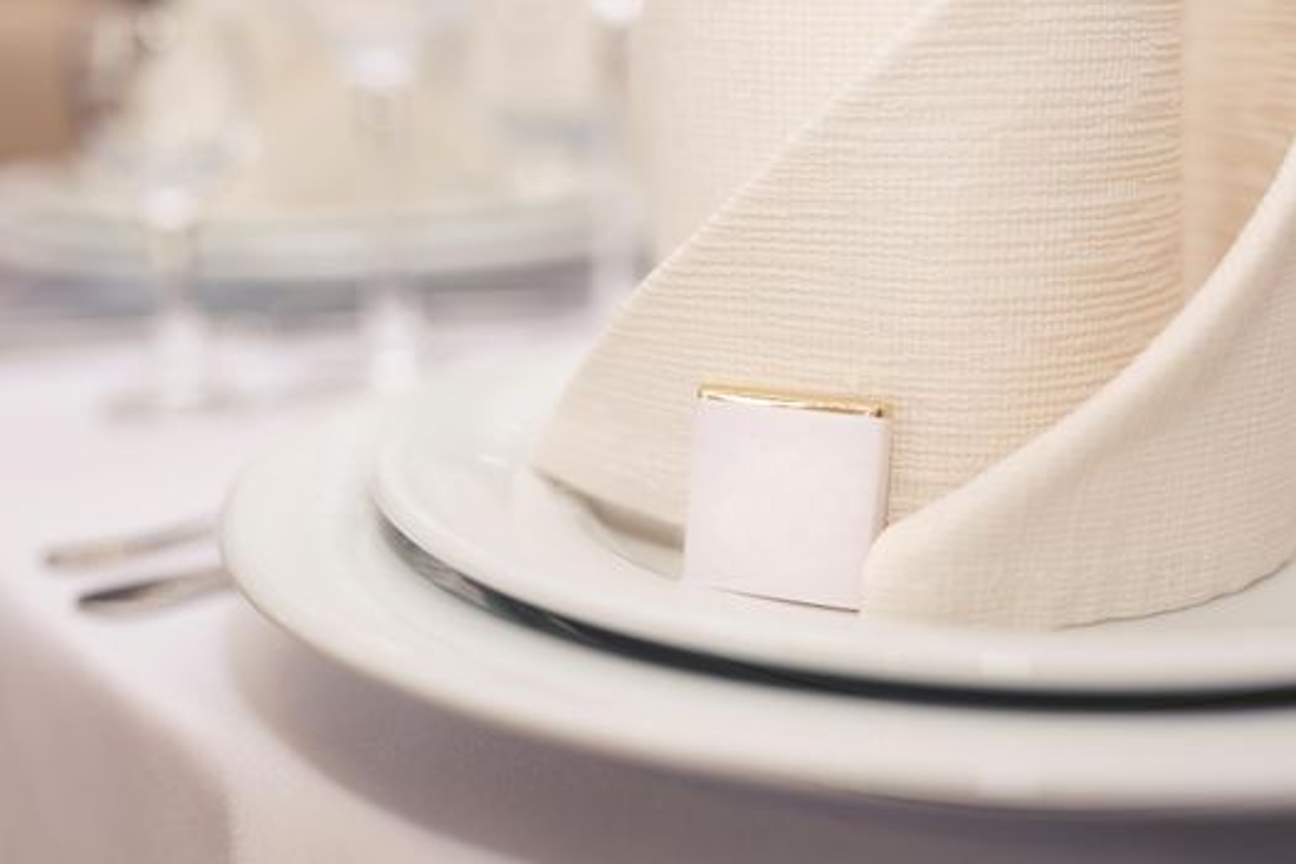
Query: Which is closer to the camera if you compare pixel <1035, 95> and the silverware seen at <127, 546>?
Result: pixel <1035, 95>
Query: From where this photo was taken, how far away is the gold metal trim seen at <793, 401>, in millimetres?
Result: 450 mm
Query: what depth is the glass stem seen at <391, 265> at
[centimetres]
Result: 79.9 cm
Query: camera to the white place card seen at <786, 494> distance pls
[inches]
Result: 17.7 in
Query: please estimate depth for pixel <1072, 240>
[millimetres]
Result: 447 mm
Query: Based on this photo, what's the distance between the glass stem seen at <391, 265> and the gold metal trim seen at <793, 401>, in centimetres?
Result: 36.8 cm
